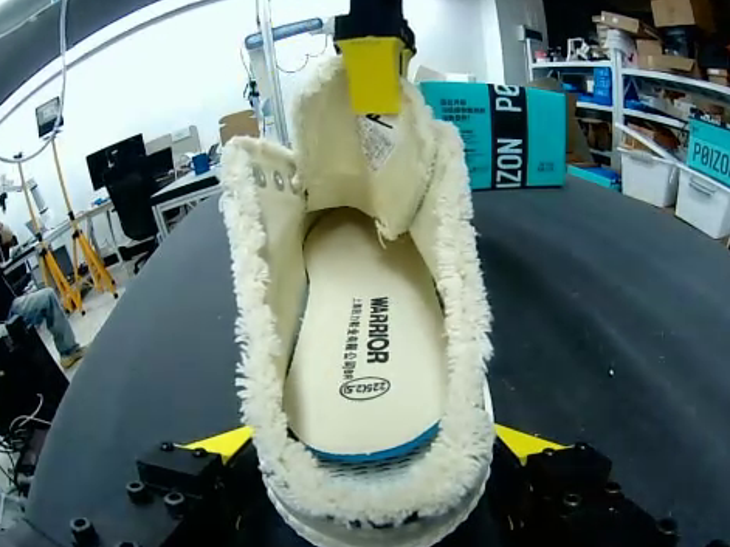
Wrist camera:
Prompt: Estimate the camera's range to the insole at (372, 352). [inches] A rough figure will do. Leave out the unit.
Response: 4

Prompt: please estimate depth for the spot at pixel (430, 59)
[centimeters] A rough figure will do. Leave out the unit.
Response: 285

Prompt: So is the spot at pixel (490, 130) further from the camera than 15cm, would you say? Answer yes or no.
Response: yes

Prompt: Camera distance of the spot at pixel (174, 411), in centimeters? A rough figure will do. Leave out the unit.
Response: 13

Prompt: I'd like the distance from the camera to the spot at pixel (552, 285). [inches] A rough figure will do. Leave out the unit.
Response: 8

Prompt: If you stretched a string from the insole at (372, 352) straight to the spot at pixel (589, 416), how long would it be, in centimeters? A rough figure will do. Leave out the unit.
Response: 10

